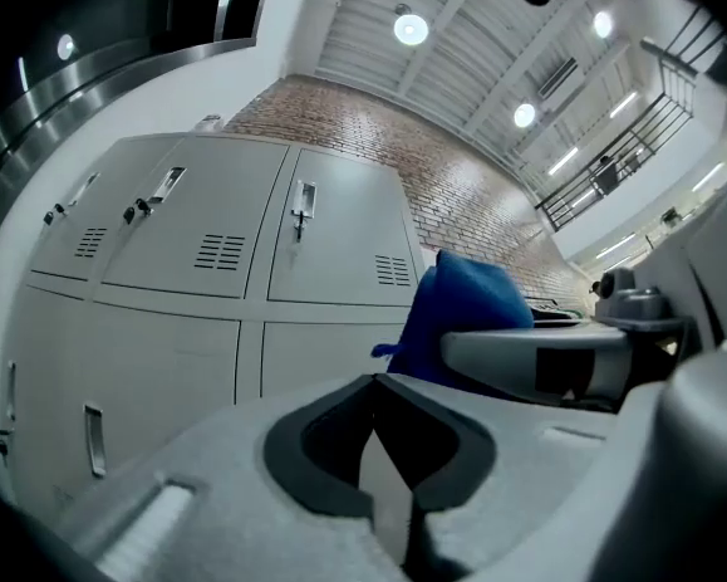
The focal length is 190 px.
The z-distance from the camera to the cloth near [463, 314] is 10 centimetres.
From the lens, the lockers near [211, 244] is about 25 centimetres away.
Seen from the camera, the point at [491, 164] lies at a depth of 313 centimetres.
Of the point at [511, 216] and the point at [418, 181], the more remote from the camera is the point at [511, 216].
The distance separating the cloth near [463, 314] and the lockers near [211, 244] is roughly 34 centimetres.
Of the point at [492, 146] and the point at [278, 285], the more distant from the viewpoint is the point at [492, 146].
The point at [522, 255] sits 167 centimetres from the camera.
The point at [325, 239] and the point at [522, 255] are 227 centimetres apart.
